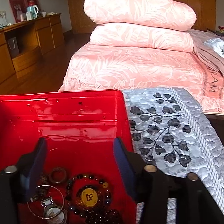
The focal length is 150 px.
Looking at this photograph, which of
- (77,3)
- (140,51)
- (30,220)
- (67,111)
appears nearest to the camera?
(30,220)

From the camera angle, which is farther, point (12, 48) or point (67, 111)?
point (12, 48)

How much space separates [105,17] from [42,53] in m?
1.692

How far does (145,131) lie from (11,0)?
269.2cm

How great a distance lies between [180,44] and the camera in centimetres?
73.1

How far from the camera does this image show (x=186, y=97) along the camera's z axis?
0.337 meters

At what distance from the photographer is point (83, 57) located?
0.708m

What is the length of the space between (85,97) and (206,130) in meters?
0.240

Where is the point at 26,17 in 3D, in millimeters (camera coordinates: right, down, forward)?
(-1196, -1404, 1642)

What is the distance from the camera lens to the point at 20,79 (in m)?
1.583

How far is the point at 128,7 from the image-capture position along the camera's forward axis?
2.149 feet

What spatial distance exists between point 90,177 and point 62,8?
4.002m

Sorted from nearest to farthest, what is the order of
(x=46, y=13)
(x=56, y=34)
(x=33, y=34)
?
1. (x=33, y=34)
2. (x=46, y=13)
3. (x=56, y=34)

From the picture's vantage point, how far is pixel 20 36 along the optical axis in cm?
165.5

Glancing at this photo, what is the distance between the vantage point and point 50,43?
2157mm

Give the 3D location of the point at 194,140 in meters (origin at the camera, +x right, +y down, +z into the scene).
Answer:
(0.149, 0.051, 0.238)

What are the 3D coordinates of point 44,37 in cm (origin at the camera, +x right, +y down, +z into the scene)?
(-100.8, -117.7, 198.6)

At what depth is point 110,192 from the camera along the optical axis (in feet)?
0.571

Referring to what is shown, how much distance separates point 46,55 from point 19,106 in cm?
231.7

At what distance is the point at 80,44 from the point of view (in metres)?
2.626

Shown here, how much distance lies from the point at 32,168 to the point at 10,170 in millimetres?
13

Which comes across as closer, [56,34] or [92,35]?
[92,35]

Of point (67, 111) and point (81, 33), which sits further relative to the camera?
point (81, 33)
